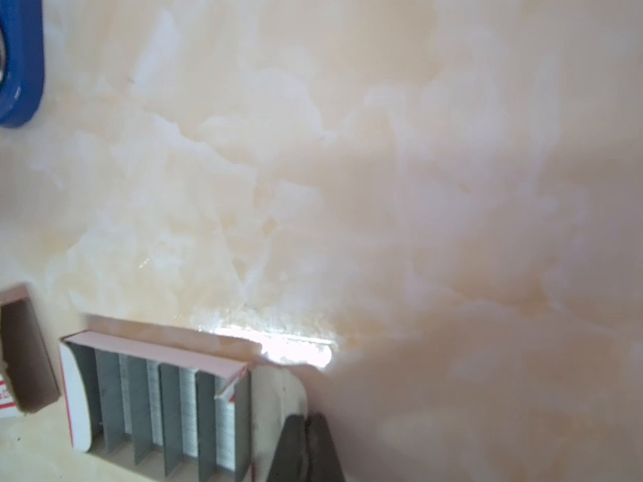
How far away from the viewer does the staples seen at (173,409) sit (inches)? approx. 4.2in
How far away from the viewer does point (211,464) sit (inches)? approx. 4.2in
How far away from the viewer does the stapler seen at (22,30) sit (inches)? approx. 4.1in
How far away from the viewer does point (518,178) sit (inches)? approx. 2.9in
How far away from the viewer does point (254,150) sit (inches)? approx. 3.6in
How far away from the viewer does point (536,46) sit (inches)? approx. 2.8in
